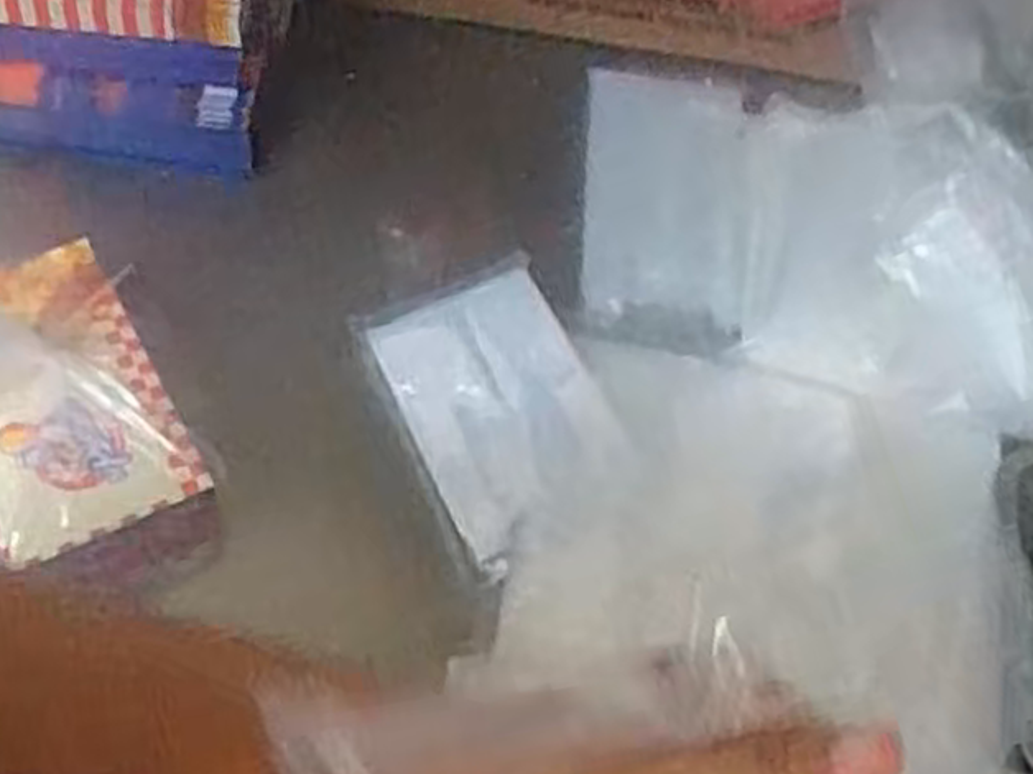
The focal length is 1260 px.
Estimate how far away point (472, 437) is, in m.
0.71
